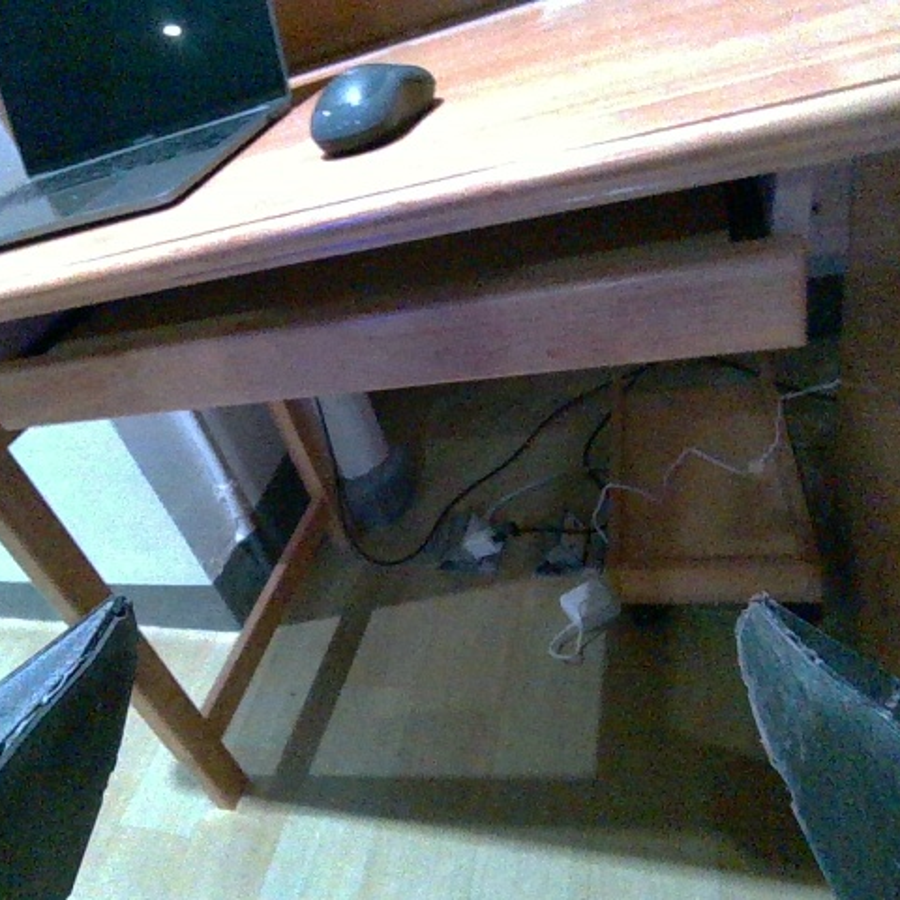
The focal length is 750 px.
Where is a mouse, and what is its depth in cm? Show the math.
Pixel: (370, 104)
Endpoints: (373, 64), (373, 147)
Size in the image = 147 - 64 = 83 px
Physical size ~ 4.7 cm
Depth = focal length * physical size / size in the image = 750 * 4.7 / 83 = 42.5 cm
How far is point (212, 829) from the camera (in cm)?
97.9
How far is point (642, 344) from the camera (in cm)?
34.7
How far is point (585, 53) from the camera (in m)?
0.435
